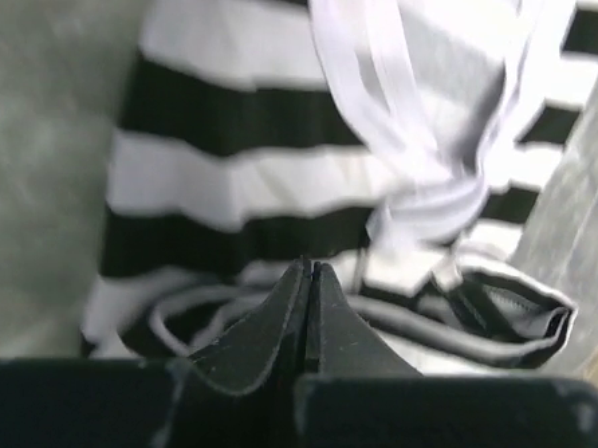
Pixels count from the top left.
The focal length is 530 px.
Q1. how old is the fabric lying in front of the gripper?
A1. i can't tell its age from a photo.

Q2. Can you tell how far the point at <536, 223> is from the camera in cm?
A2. 26.0

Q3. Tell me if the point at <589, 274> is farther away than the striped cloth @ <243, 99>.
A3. Yes

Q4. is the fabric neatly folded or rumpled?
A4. rumpled, not neatly folded

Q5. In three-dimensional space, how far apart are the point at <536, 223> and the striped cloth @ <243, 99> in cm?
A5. 18.7

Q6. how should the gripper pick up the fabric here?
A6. pinch a raised fold or edge gently and lift slowly so it doesn't slip or snag.

